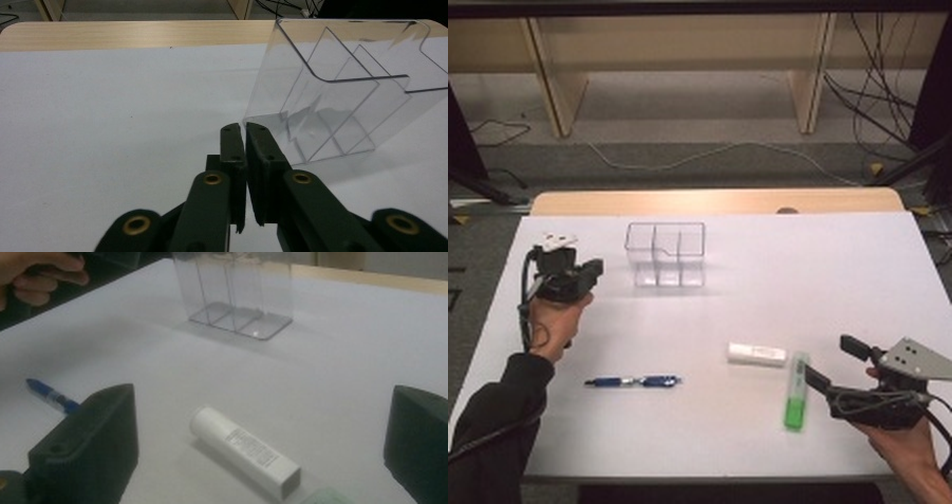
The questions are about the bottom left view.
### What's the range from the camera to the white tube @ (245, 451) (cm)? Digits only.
22.7

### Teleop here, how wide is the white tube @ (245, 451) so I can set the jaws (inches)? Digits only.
0.9

